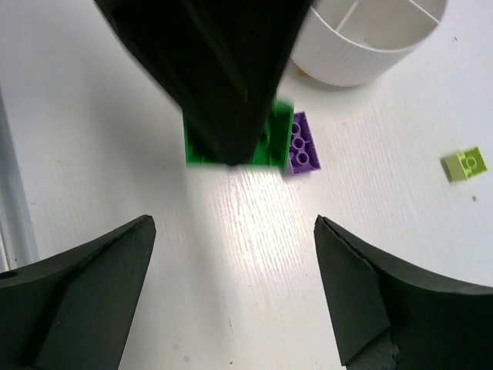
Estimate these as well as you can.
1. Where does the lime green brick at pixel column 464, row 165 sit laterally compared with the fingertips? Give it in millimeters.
259 to the right
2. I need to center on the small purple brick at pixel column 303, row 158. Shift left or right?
right
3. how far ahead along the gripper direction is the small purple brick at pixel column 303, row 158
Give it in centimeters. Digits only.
14.6
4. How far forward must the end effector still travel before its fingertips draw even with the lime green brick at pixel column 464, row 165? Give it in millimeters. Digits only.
161
